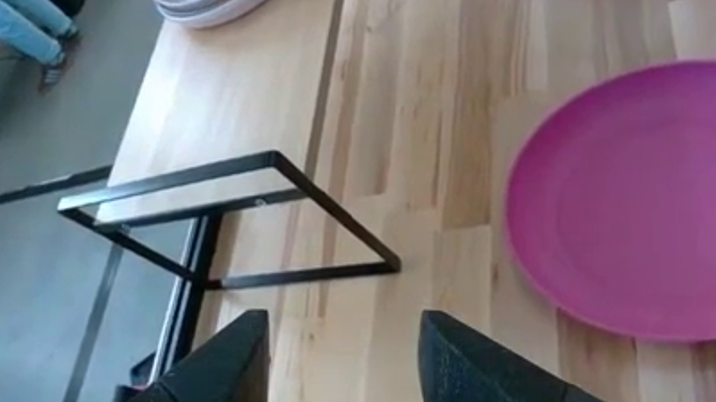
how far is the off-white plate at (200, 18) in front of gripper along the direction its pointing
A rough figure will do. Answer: 42 cm
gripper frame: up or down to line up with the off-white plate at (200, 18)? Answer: Up
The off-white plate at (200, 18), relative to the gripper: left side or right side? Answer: Left
